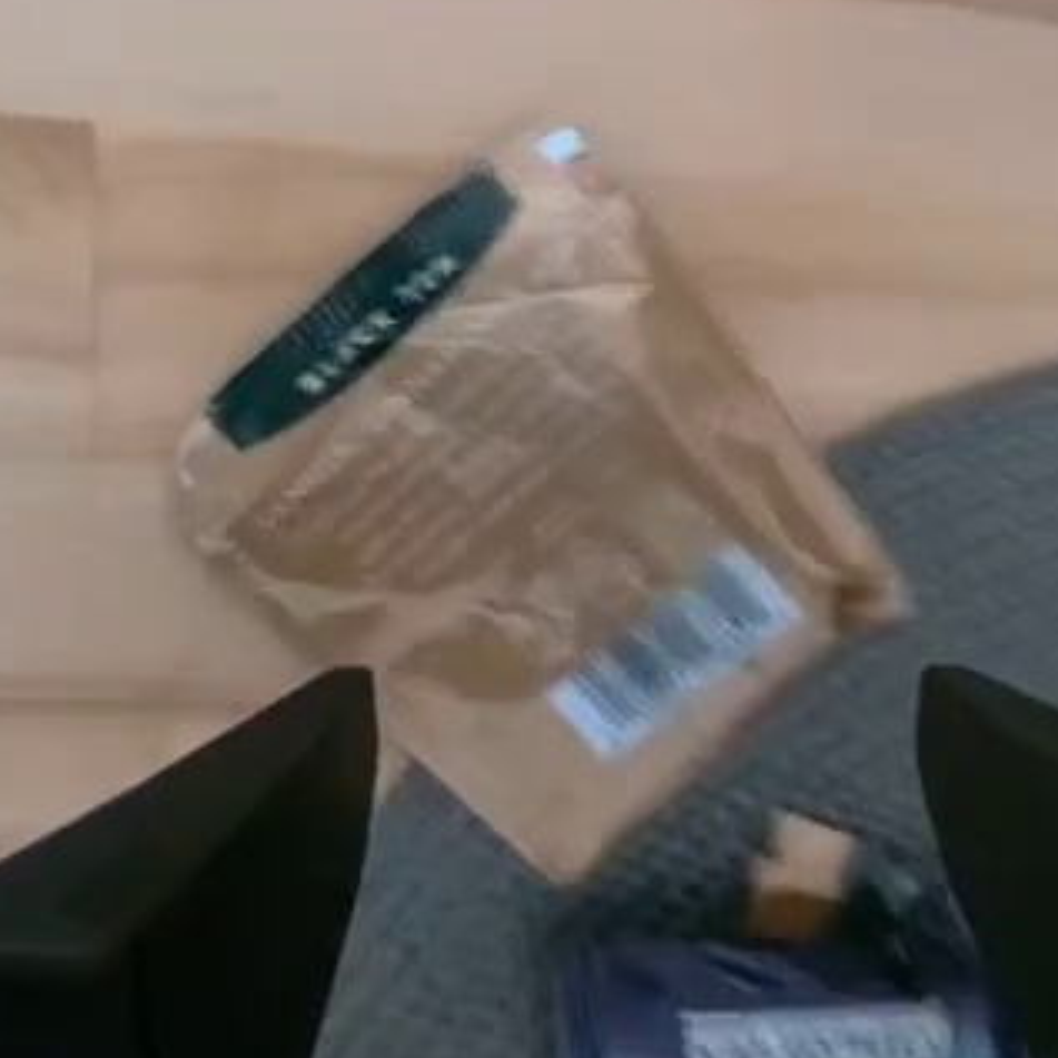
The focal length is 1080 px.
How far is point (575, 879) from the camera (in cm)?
14.3
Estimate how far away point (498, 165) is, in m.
0.127
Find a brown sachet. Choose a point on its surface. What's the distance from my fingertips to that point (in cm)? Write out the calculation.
Where the fingertips would meet: at (656, 722), depth ≈ 11.0 cm
Brown sachet: at (515, 495), depth ≈ 13.1 cm
Forward = object depth − fingertip depth = 13.1 − 11.0 = 2.1 cm
Right of the fingertips ≈ -1.5 cm
Down from the fingertips ≈ -2.4 cm
Straight-line distance = √(forward² + right² + down²) = √(2.1² + (-1.5)² + (-2.4)²) = 3.5 cm
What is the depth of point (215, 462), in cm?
12.5
